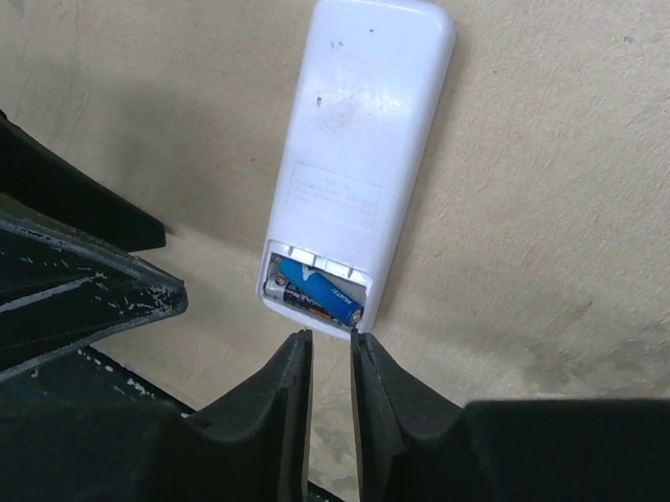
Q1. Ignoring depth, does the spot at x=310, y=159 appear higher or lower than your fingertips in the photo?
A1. Higher.

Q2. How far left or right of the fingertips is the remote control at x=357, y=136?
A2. 0.9 cm right.

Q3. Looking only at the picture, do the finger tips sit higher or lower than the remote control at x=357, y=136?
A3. Lower.

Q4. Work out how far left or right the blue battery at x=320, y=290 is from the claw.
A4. 0.5 cm left.

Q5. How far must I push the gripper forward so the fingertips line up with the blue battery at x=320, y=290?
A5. 3.6 cm.

